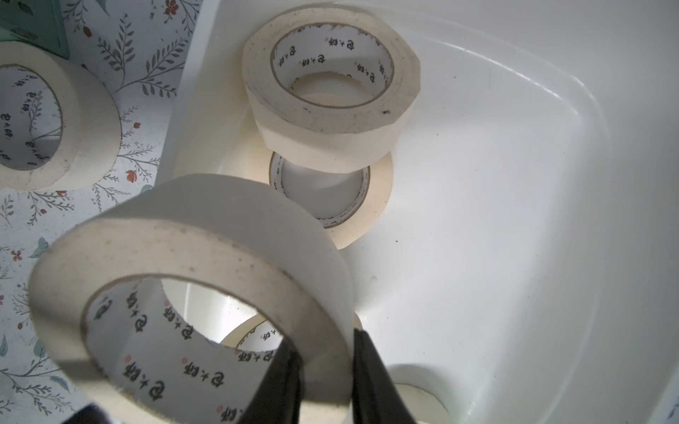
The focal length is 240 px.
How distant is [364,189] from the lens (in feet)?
0.68

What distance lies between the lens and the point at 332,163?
0.536 ft

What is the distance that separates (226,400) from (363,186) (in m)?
0.17

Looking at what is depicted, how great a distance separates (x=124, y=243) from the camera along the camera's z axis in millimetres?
76

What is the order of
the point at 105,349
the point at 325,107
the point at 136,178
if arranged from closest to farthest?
the point at 105,349
the point at 325,107
the point at 136,178

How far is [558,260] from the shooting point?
22.8 cm

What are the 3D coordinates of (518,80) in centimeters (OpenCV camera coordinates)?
(16.8, -10.7, 21.2)

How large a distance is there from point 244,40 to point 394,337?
279 millimetres

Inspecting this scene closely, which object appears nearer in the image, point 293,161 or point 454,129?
point 293,161

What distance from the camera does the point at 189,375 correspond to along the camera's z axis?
12.3cm

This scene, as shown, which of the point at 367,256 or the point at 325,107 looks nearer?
the point at 325,107

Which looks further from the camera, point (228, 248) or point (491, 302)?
point (491, 302)

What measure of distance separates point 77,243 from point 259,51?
145mm

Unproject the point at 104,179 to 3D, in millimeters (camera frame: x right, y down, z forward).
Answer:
(-232, -28, 243)

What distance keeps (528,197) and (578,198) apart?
4.6cm

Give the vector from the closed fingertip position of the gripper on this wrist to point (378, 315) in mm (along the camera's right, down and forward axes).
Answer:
(47, 50, 145)

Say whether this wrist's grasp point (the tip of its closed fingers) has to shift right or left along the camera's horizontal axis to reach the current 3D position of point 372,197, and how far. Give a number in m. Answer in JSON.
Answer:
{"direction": "right", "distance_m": 0.034}

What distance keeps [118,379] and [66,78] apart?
239mm

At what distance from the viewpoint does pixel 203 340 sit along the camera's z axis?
137 millimetres

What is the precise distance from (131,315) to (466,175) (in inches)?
10.24

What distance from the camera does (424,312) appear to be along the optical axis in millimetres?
238

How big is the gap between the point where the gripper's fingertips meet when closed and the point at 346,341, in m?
0.01

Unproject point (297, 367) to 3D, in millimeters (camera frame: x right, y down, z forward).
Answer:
(-11, 52, 83)

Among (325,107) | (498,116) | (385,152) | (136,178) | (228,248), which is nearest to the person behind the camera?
(228,248)

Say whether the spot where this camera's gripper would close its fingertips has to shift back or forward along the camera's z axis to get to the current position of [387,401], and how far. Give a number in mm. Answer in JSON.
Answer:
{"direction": "back", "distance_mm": 33}

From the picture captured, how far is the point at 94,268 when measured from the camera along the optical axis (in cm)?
8.0

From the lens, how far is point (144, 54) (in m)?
0.23
